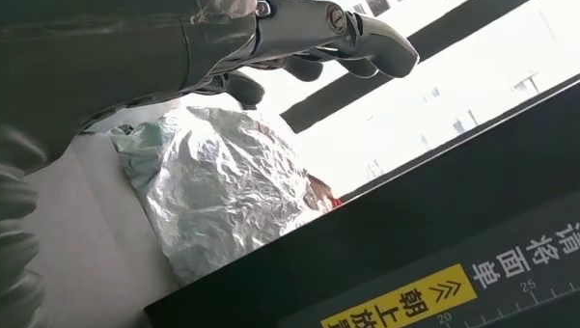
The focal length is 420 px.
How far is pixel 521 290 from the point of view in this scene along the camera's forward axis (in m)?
0.230

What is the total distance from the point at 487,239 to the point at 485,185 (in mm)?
32

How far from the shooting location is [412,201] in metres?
0.250

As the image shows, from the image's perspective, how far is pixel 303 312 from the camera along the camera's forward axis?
0.277 m

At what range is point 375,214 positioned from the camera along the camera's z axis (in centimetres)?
25.9

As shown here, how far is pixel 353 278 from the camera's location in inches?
10.42

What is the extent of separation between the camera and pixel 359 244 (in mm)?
263

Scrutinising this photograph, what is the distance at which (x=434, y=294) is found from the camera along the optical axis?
247 millimetres

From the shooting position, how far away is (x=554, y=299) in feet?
0.736

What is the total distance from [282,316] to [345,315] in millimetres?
44

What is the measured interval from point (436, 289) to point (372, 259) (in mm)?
43

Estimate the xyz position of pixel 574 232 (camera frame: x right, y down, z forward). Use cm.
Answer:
(15.8, 3.8, 22.0)

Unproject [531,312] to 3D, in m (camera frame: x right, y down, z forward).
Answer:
(0.139, 0.085, 0.229)

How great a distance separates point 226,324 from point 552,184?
23.1 cm

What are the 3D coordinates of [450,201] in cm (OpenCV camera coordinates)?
(9.6, 2.2, 24.3)

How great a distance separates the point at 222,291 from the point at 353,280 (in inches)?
3.82

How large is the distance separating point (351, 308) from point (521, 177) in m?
0.131

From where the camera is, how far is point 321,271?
272 millimetres
